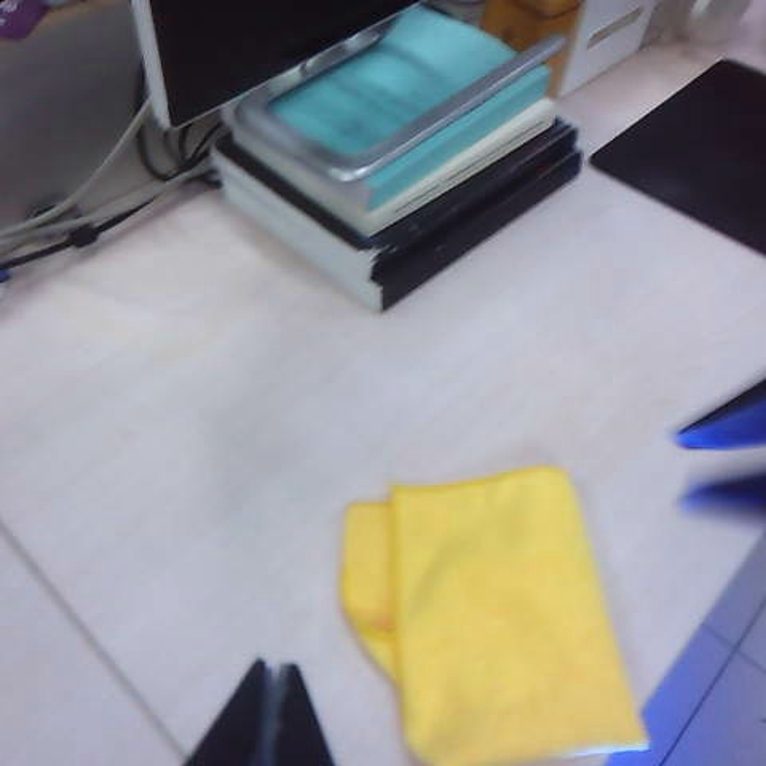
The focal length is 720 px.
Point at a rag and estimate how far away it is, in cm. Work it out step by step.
Position in the image: (492, 613)
Edges: (373, 658), (603, 592)
Size in the image = √((603 - 373)² + (658 - 592)²) = 239 px
Actual size ≈ 14.4 cm
Distance from the camera = focal length × actual size / size in the image = 720 × 14.4 / 239 = 43.4 cm
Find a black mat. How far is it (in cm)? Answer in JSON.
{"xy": [730, 160], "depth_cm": 76.1}
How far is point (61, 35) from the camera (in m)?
0.56
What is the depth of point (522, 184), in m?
0.68
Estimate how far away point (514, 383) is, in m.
0.57
